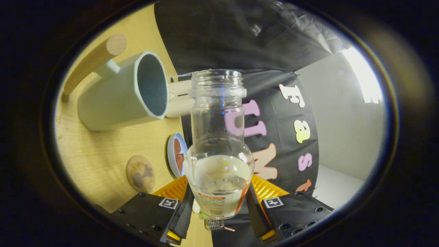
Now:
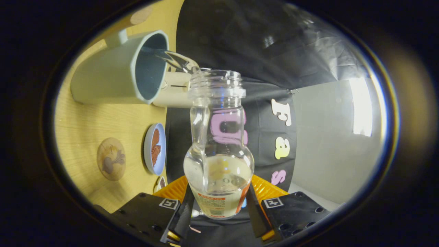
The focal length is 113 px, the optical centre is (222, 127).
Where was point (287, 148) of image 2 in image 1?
[307, 129]
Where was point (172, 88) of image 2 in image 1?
[179, 97]
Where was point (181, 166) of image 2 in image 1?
hidden
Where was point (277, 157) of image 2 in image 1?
[300, 141]
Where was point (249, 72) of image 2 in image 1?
[248, 64]
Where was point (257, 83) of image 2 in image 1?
[260, 72]
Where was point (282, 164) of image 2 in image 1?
[306, 148]
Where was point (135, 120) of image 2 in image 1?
[154, 135]
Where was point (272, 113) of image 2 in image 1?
[283, 97]
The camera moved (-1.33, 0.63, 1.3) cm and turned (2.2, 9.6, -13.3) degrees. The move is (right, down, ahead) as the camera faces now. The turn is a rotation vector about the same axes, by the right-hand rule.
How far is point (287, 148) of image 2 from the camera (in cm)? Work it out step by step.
Same point in image 1: (307, 129)
Lens distortion: too large to triangulate
Depth ≈ 113.4 cm
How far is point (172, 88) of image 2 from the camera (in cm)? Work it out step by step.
Same point in image 1: (179, 97)
Lens distortion: too large to triangulate
Depth ≈ 30.7 cm
